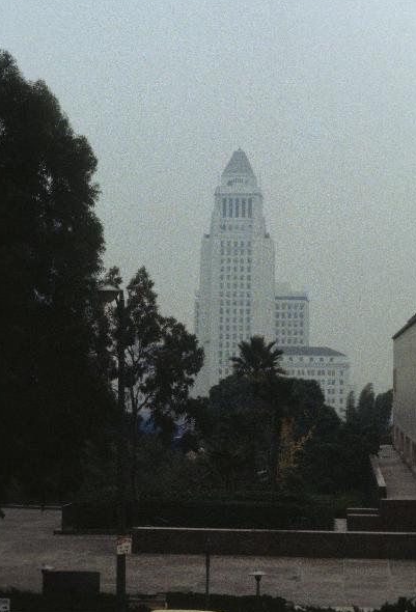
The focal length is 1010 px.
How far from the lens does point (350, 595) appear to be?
28.0 meters

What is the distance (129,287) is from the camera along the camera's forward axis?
43501 millimetres

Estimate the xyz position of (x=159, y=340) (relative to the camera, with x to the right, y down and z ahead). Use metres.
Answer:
(-2.11, 1.51, 43.86)

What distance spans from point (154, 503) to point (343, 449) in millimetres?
22765

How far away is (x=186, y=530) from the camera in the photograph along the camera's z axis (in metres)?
34.9

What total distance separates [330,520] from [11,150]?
1878 centimetres

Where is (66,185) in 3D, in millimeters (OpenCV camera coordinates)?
(-3636, -3118, 26166)

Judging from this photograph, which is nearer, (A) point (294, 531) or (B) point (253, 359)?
(A) point (294, 531)

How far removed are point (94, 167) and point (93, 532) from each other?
16.6 meters

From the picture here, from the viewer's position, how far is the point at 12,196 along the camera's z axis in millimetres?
24707

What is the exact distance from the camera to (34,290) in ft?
84.3

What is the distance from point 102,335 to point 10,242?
4778 mm

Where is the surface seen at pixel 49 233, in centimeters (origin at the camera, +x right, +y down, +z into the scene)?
(-406, -184, 2596)

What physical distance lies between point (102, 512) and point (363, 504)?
52.0ft

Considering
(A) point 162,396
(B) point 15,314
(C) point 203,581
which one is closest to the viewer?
(B) point 15,314

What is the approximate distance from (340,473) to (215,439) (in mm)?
10244

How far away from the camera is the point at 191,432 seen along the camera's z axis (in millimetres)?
46164

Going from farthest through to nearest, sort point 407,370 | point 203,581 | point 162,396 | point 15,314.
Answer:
1. point 407,370
2. point 162,396
3. point 203,581
4. point 15,314

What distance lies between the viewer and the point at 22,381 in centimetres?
2515

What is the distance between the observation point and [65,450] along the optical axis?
26.5 metres

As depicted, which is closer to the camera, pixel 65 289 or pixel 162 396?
pixel 65 289

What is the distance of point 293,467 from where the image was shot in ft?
175

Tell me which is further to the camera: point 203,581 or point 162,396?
point 162,396
